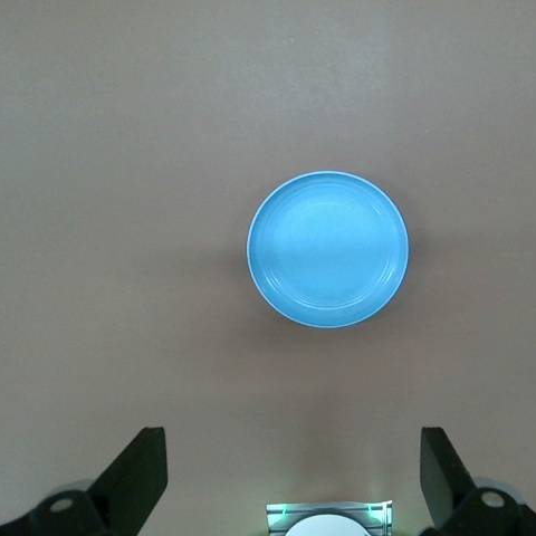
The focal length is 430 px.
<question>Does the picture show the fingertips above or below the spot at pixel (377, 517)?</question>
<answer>above</answer>
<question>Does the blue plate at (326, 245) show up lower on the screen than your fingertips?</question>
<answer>no</answer>
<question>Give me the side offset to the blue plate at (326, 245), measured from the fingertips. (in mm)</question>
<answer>right by 16 mm</answer>
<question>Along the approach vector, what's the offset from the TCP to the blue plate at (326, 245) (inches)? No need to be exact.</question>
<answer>about 15 in</answer>
